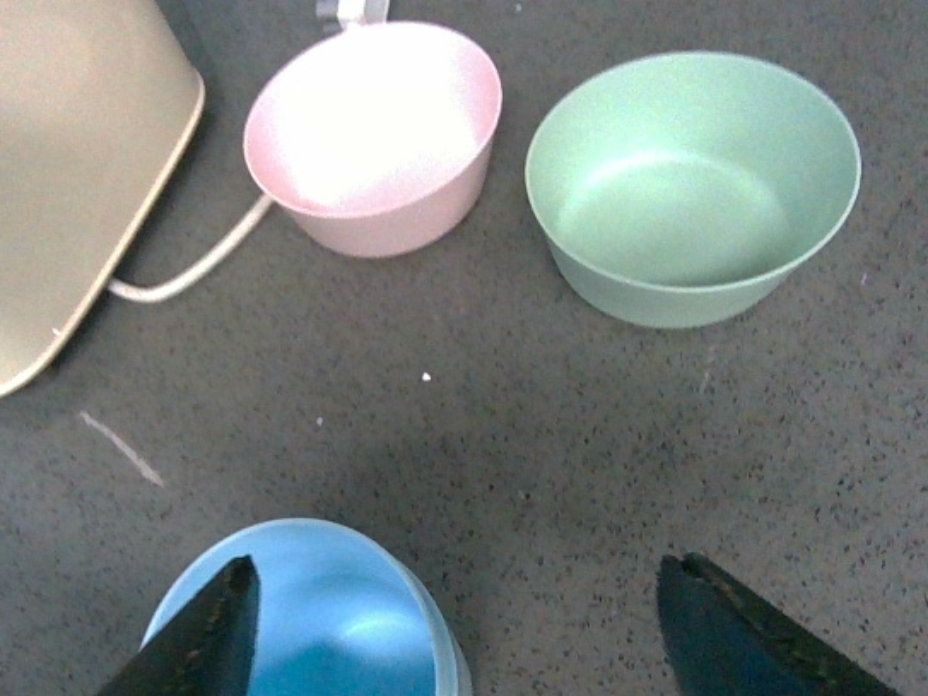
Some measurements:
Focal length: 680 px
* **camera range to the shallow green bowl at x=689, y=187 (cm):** 29
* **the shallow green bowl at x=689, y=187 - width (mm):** 115
